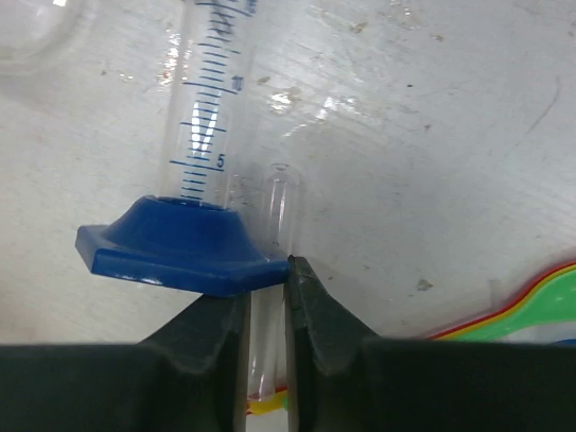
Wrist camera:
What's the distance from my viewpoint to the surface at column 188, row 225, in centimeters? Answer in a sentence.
In camera coordinates, the surface at column 188, row 225 has a depth of 12.0 centimeters.

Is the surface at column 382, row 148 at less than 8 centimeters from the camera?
No.

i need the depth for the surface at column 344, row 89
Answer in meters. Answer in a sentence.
The estimated depth of the surface at column 344, row 89 from the camera is 0.147 meters.

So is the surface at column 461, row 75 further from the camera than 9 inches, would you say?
No.

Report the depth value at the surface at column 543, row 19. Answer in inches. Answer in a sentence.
The z-distance from the camera to the surface at column 543, row 19 is 5.6 inches.

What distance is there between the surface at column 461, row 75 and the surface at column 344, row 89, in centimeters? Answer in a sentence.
The segment joining the surface at column 461, row 75 and the surface at column 344, row 89 has a length of 3.7 centimeters.

